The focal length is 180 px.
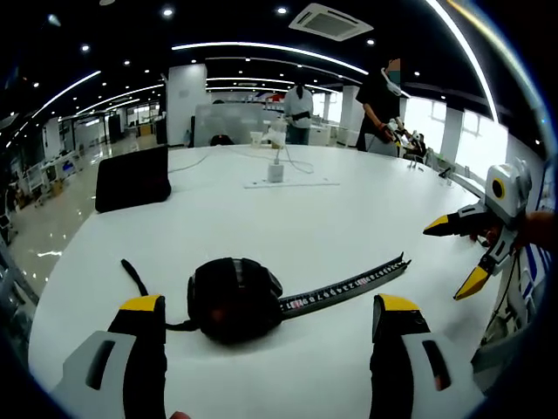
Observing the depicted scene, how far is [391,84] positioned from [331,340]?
69.20 inches

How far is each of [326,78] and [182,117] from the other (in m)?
4.72

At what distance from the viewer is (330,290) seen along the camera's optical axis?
21.7 centimetres

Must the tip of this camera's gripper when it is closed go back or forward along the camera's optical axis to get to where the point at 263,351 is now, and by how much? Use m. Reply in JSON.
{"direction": "forward", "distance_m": 0.040}

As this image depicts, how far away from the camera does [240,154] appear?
82.3 centimetres

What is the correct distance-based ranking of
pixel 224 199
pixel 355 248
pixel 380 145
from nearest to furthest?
pixel 355 248 → pixel 224 199 → pixel 380 145

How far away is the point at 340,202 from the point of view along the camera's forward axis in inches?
18.33

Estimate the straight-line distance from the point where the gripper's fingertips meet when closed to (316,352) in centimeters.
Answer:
10.9

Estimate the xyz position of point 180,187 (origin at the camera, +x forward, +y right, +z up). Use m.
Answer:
(0.487, -0.272, 0.075)

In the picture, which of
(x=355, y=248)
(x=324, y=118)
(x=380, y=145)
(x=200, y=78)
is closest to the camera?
(x=355, y=248)

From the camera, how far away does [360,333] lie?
0.17m

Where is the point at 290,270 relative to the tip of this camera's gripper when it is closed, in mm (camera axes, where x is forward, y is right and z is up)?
(146, 21, -25)

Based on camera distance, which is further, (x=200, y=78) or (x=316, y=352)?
(x=200, y=78)

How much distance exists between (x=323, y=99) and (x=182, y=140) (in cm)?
457.0

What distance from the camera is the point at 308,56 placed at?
350.0cm

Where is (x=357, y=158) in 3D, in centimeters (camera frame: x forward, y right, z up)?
(101.4, 51.2, 33.3)

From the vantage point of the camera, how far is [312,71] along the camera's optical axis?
4570 mm

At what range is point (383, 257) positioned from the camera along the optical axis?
0.946 feet

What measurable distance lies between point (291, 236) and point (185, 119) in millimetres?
5421

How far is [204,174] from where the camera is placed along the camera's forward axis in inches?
22.88

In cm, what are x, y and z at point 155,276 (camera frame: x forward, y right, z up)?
(22.2, -17.6, -9.4)

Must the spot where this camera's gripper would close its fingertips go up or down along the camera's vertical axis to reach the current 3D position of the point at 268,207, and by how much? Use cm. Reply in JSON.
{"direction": "up", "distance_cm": 7.1}

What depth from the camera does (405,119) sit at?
4.34 m

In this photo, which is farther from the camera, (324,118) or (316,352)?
(324,118)

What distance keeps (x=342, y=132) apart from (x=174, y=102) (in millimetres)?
5216

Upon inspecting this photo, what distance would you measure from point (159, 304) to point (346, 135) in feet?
20.35

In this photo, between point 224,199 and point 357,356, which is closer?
point 357,356
